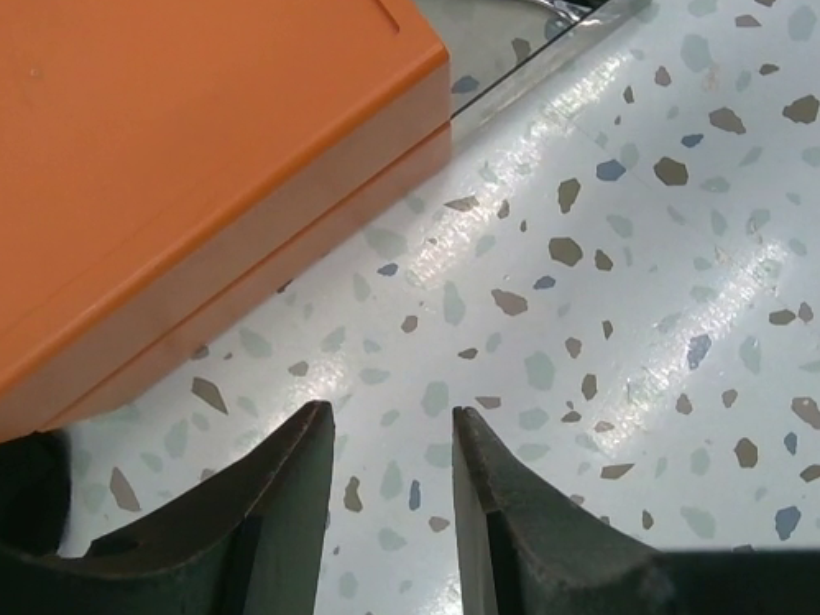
[INFO] the orange box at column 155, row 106 depth along approach from the fingertips: 0.109 metres
[INFO] the orange box L/R of the jaws: left
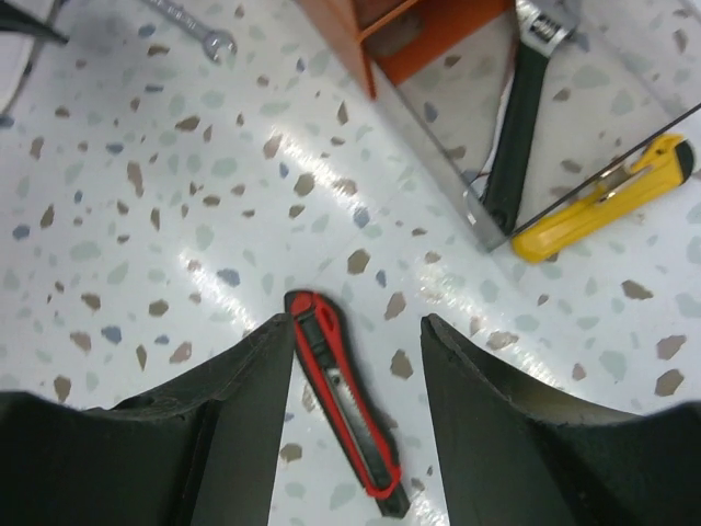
[INFO] the small silver wrench depth along approach from the fingertips: 0.282 metres
[INFO] the small silver wrench L/R of the jaws: left
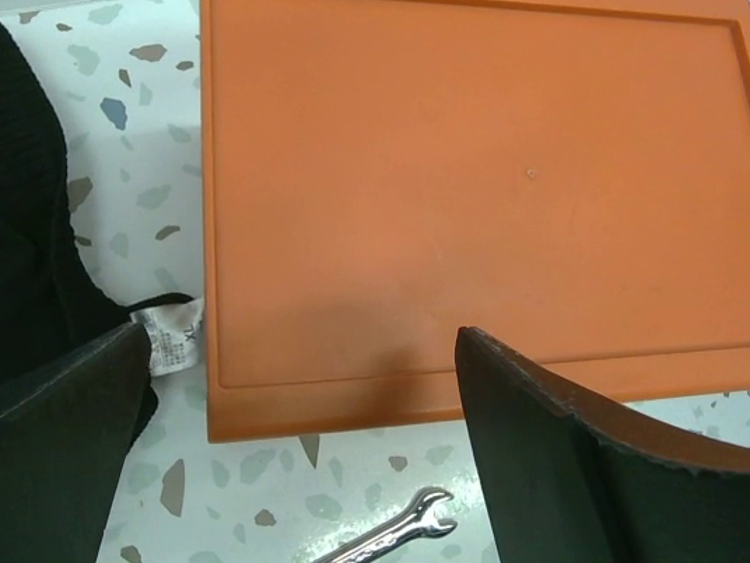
[INFO] the silver wrench depth along approach from the fingertips: 0.006 metres
[INFO] the silver wrench L/R of the jaws: right
